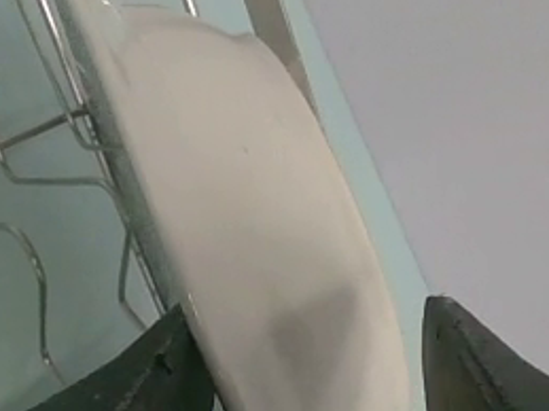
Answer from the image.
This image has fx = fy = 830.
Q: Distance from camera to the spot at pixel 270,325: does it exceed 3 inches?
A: yep
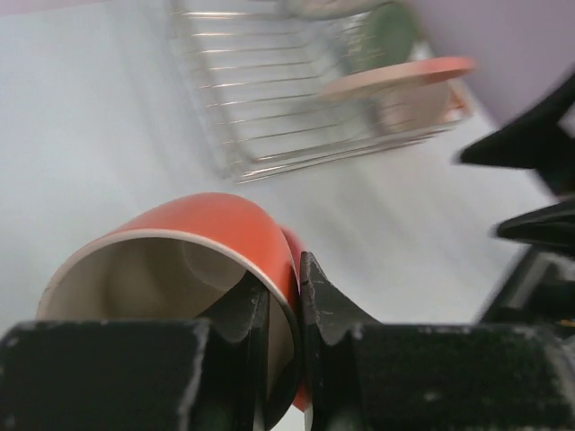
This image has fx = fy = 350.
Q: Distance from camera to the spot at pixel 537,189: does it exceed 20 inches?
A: yep
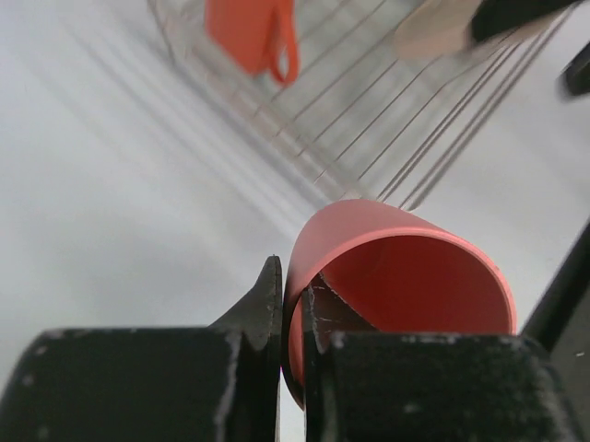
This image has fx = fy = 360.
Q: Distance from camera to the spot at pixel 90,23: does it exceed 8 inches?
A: yep
